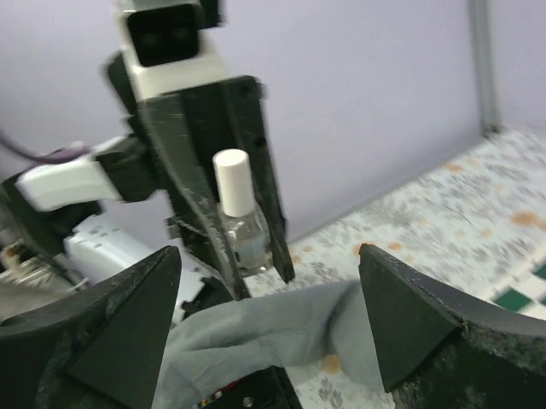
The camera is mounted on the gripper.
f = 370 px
Question: Guess how far the point at column 449, row 28 is from the lens. No need to be exact.
Answer: 808 millimetres from the camera.

Question: does the point at column 172, row 48 exceed 530 millimetres in distance from the camera
Answer: no

Question: Is the separation between the point at column 303, row 262 and the camera under 970 millimetres?
Answer: yes

Question: Find the depth of the point at column 148, row 383. No need to be exact.
Answer: Depth: 111 millimetres.

Question: Please identify which of the point at column 425, row 62 and the point at column 150, row 72 is nearest the camera.
Answer: The point at column 150, row 72, by the look of it.

Question: I need to know: is the point at column 93, row 293 over 200 millimetres from the camera?
Answer: no

Question: Roughly how far is the point at column 93, row 293 from the point at column 303, row 262 in the actual scene? No need to be exact.
Answer: Looks like 648 millimetres.

